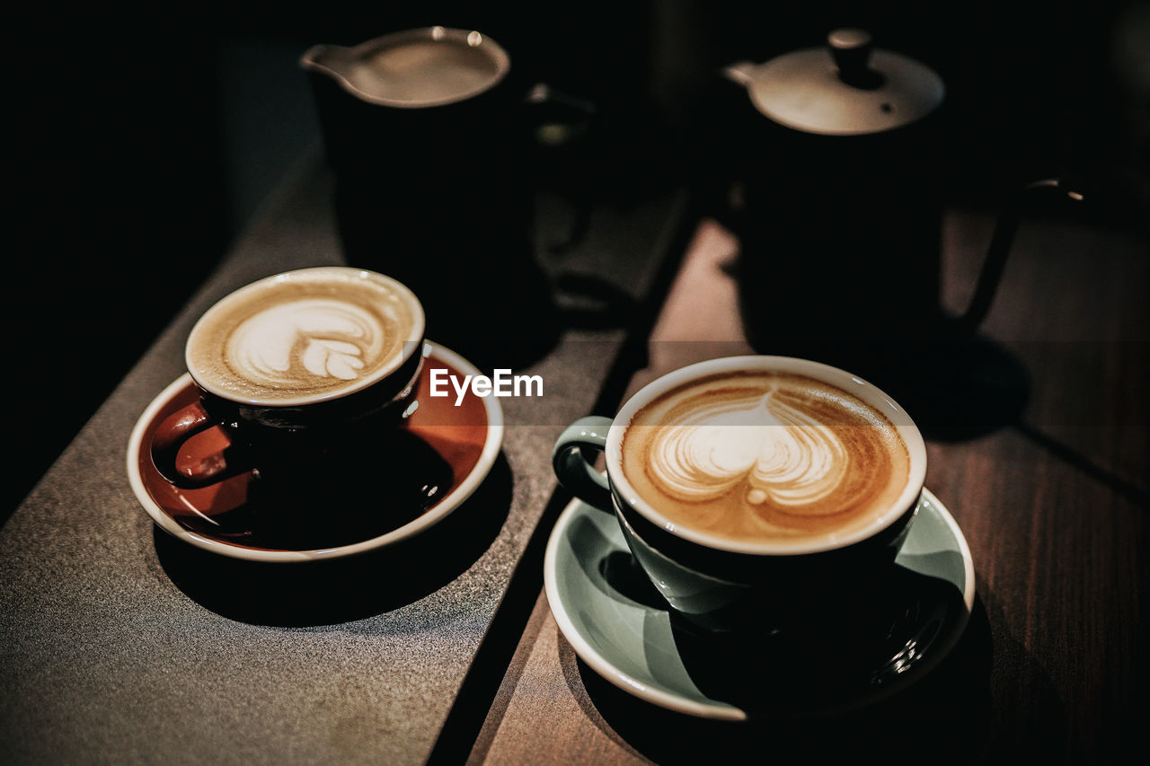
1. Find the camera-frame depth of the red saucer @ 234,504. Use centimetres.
52.8 centimeters
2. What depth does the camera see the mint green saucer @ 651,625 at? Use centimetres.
49.0 centimeters
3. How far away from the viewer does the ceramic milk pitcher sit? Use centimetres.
62.1 centimeters
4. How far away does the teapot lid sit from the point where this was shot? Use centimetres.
58.9 centimeters
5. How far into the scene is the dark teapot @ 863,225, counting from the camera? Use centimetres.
58.3 centimeters
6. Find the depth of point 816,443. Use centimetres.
48.5 centimeters
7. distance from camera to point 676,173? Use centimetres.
76.1 centimeters
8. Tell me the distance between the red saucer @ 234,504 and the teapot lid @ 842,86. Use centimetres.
31.0 centimeters
